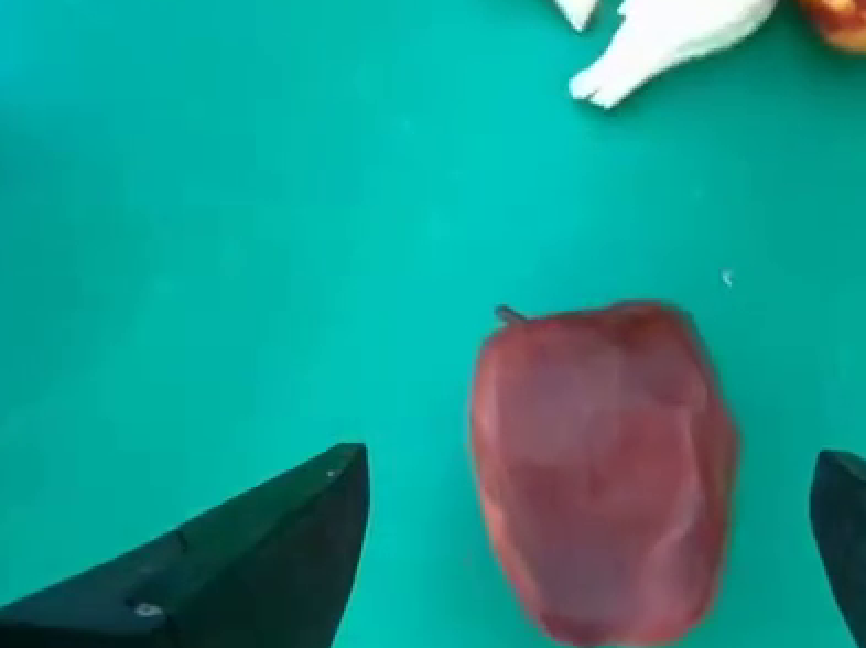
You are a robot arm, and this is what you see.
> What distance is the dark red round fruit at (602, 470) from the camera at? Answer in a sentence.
The dark red round fruit at (602, 470) appears at a camera distance of 15.2 cm.
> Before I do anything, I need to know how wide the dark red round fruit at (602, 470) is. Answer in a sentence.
The true width of the dark red round fruit at (602, 470) is 5.6 cm.
